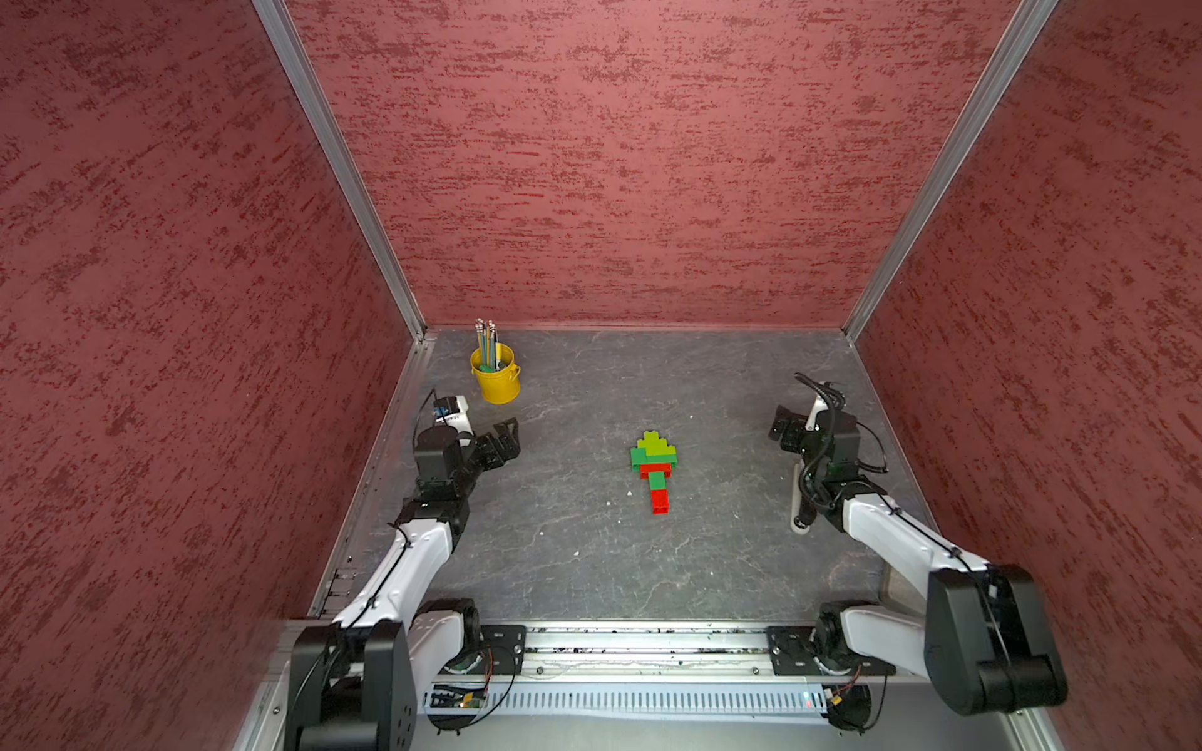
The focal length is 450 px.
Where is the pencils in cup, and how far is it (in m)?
(487, 345), 1.003 m
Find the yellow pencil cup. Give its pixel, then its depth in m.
(500, 379), 1.014 m
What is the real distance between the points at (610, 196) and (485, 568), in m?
0.779
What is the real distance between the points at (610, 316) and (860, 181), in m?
0.650
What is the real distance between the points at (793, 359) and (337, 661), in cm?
108.9
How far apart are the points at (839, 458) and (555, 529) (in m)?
0.531
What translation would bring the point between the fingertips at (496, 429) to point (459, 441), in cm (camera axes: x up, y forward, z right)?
0.5, -18.3, -0.8
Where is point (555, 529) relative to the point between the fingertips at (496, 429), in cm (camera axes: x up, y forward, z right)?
-19.8, 1.9, 11.1
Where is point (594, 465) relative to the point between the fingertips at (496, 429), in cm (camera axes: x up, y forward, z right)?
-9.1, 10.8, 18.3
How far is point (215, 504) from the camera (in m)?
0.634
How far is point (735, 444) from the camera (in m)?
1.018
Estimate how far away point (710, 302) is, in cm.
118.8
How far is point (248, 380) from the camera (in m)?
0.692
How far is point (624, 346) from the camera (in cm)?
119.8
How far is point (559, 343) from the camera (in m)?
1.207
